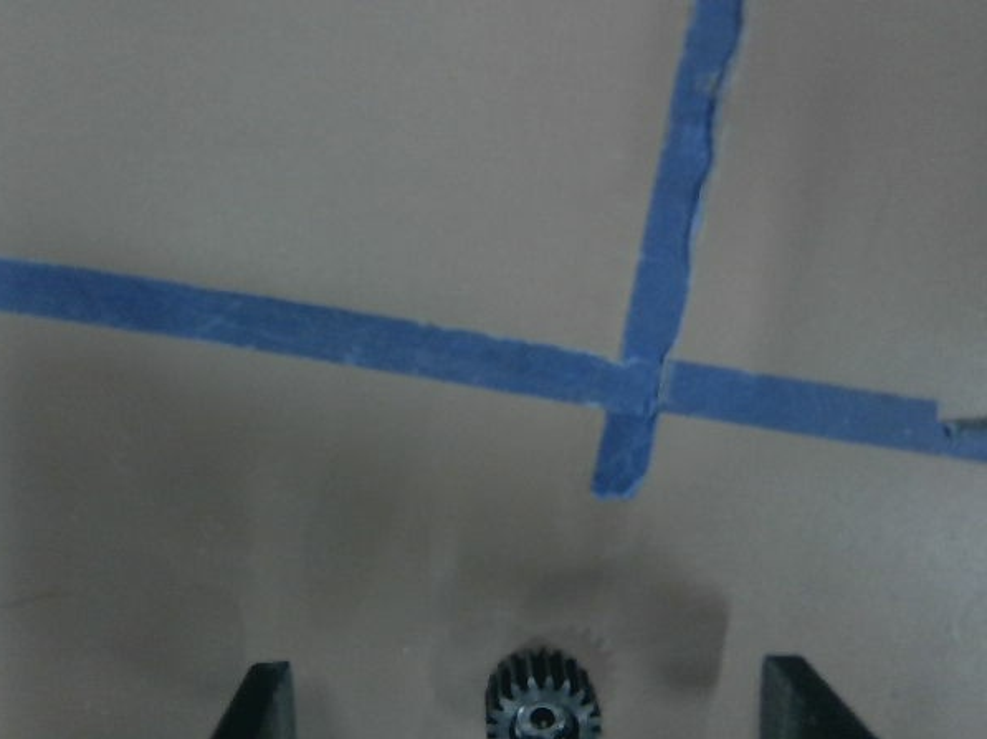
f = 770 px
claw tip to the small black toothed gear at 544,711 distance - 1.4 centimetres.
